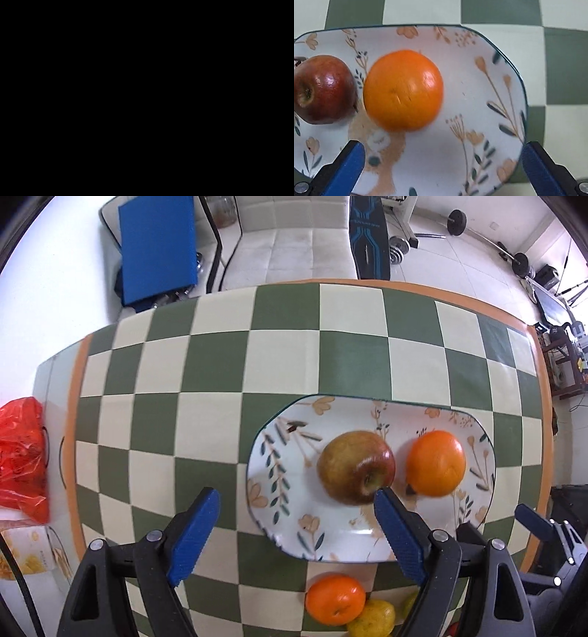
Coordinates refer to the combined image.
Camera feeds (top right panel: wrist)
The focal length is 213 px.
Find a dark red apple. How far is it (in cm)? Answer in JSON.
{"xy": [322, 89], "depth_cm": 14.8}
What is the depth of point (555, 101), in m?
0.177
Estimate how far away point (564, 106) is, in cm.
17.5
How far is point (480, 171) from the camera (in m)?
0.169
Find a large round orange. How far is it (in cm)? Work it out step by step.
Location: (404, 90)
Endpoints: (403, 49), (403, 131)
Apparent size = 131 - 49 = 82 px
Actual size ≈ 5.9 cm
Depth = focal length · actual size / apparent size = 213 · 5.9 / 82 = 15.3 cm
